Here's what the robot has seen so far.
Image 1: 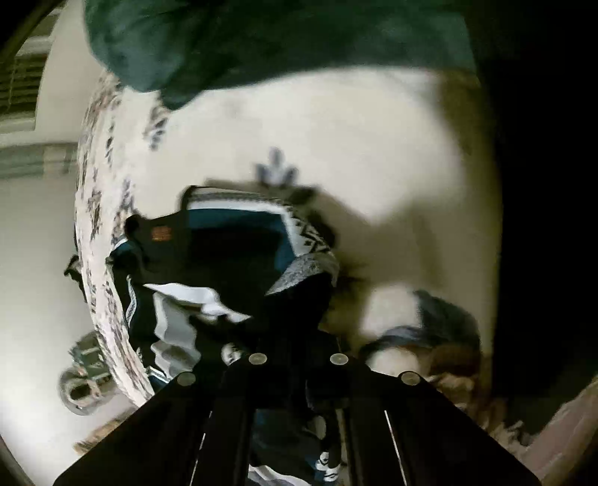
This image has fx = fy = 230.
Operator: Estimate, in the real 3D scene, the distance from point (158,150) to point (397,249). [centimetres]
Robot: 33.6
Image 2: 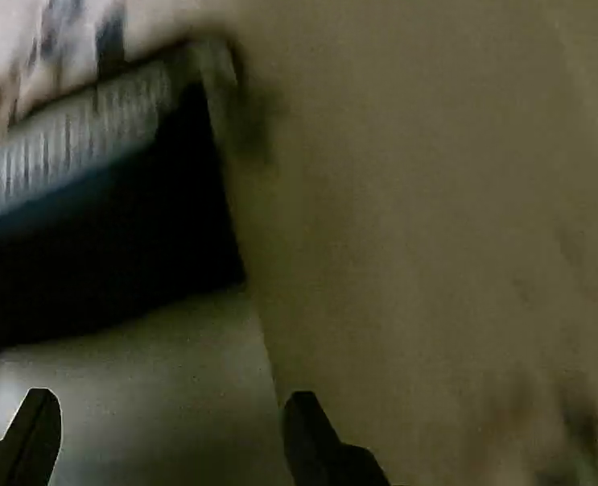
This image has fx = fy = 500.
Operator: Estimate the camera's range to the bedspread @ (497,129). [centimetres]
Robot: 15.8
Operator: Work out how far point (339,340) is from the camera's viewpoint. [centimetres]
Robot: 18.3
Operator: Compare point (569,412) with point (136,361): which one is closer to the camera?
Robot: point (569,412)
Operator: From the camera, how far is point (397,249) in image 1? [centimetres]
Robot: 14.5
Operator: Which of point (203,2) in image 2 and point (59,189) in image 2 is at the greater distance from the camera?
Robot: point (59,189) in image 2
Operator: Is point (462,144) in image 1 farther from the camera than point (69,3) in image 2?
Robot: no
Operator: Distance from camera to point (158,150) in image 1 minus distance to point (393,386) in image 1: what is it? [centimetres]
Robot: 20.4
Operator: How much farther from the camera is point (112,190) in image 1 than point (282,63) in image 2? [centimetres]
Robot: 22.1
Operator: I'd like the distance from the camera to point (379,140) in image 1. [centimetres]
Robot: 13.9
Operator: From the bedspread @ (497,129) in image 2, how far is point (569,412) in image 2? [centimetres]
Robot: 9.9
